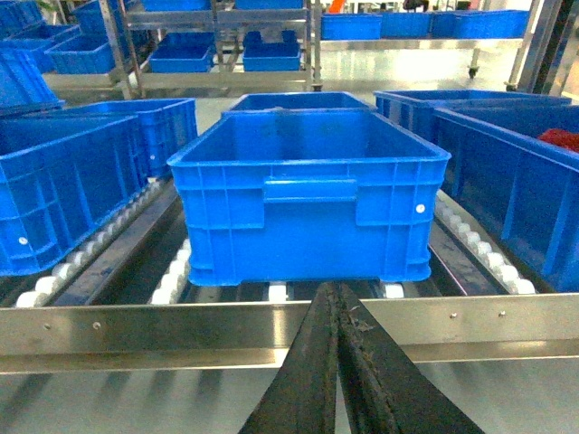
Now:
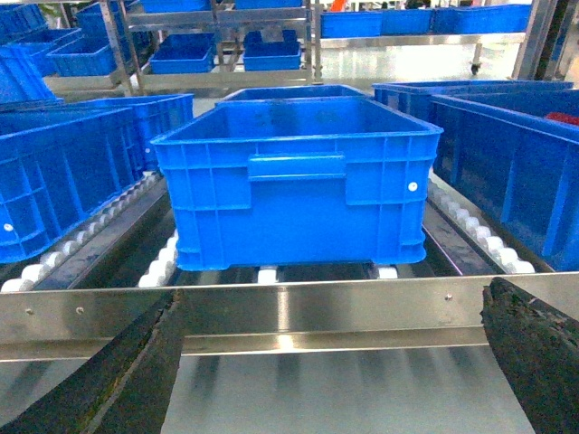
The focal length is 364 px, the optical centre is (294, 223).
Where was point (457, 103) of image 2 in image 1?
[460, 119]
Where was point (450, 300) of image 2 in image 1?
[455, 318]
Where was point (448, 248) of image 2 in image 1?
[452, 266]
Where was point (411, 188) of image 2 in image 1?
[418, 210]
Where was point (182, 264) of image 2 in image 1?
[195, 279]
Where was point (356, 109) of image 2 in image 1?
[362, 123]
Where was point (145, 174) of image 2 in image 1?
[149, 180]
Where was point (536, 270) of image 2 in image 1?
[537, 289]
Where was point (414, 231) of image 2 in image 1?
[421, 251]
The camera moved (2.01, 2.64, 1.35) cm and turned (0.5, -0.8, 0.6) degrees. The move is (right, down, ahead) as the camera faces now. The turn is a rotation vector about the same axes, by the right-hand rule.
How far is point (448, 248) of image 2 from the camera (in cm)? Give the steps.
Same point in image 1: (452, 266)
Lens distortion: small
With the camera's turn undone = (452, 266) rotated by (-0.5, 0.8, -0.6) degrees = (459, 268)
Shift in y = 268 - 248 = 20 px
Pixels from centre = 268 - 223 = 45 px
Depth = (focal length * move down - pixels from centre * move ahead) / shift = (364 * 2.64 - 45 * 1.35) / 20 = (960.96 - 60.75) / 20 = 900.21 / 20 = 45.0 cm
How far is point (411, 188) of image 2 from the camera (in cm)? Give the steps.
Same point in image 1: (418, 210)
Lens distortion: small
With the camera's turn undone = (418, 210) rotated by (-0.5, 0.8, -0.6) degrees = (424, 212)
Shift in y = 212 - 188 = 24 px
Pixels from centre = 212 - 223 = -11 px
Depth = (focal length * move down - pixels from centre * move ahead) / shift = (364 * 2.64 - (-11) * 1.35) / 24 = (960.96 - (-14.85)) / 24 = 975.81 / 24 = 40.7 cm
